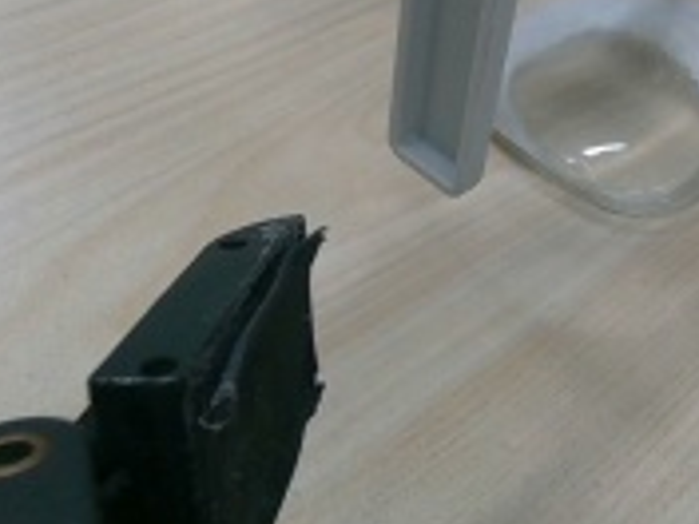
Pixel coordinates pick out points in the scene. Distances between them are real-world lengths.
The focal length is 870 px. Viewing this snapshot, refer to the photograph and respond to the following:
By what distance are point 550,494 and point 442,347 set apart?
0.036 meters

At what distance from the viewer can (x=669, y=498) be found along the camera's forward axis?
0.494ft

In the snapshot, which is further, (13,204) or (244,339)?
(13,204)

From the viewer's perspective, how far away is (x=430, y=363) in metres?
0.171

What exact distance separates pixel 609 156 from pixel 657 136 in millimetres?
17

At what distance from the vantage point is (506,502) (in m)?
0.152

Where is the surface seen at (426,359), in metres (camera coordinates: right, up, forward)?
(0.016, -0.019, 0.172)

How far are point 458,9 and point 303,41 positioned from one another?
104mm

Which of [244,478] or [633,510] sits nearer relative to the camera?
[244,478]

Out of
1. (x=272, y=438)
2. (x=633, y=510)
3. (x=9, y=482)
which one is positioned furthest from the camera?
(x=633, y=510)

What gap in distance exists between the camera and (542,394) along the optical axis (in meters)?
0.166

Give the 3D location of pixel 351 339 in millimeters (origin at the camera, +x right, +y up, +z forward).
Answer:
(1, -15, 176)

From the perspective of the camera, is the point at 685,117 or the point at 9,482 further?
the point at 685,117

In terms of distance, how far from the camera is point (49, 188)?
20.5cm

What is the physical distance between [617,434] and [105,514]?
0.373ft

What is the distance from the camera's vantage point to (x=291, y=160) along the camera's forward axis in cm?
21.1

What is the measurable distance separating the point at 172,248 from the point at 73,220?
2.3 cm

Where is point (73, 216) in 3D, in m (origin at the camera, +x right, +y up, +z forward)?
(-0.058, 0.010, 0.200)

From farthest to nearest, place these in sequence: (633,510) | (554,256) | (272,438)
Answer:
(554,256) > (633,510) > (272,438)

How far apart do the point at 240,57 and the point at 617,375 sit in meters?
0.133

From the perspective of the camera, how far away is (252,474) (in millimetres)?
83

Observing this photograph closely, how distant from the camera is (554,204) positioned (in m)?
0.200

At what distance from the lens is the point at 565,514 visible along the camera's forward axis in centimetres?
15.0
